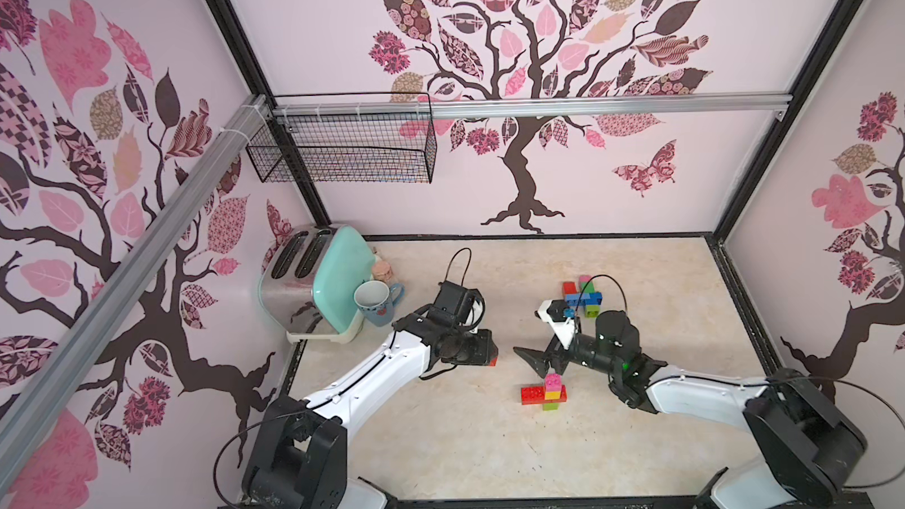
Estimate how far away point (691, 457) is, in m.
0.834
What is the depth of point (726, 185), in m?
1.182
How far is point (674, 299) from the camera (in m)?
1.095
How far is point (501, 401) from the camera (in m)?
0.915
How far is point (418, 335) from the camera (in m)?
0.599
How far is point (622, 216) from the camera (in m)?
1.242
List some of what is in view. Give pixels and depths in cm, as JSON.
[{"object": "blue floral mug", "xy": [375, 297], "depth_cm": 100.5}, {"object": "mint green toaster", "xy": [331, 262], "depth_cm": 92.7}, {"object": "pink patterned small jar", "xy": [382, 270], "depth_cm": 101.5}]
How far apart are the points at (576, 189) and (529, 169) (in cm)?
15.3
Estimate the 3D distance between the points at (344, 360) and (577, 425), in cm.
56.2
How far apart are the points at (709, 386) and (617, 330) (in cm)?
15.5
